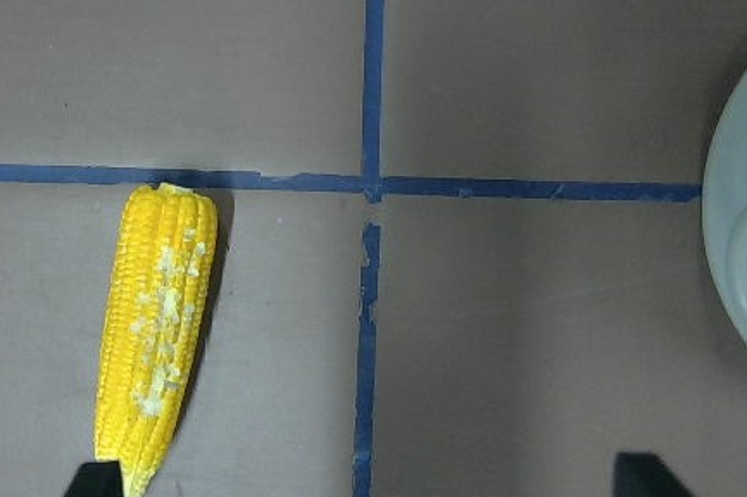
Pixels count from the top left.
left-right and up-down from the gripper's centerline to the corn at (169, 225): 7.9 cm left / 1.3 cm up.
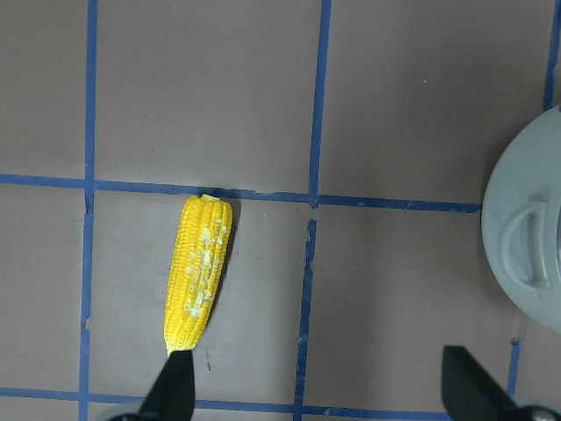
left-right and up-down from the gripper's centerline to the corn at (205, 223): 8.7 cm left / 2.2 cm up.
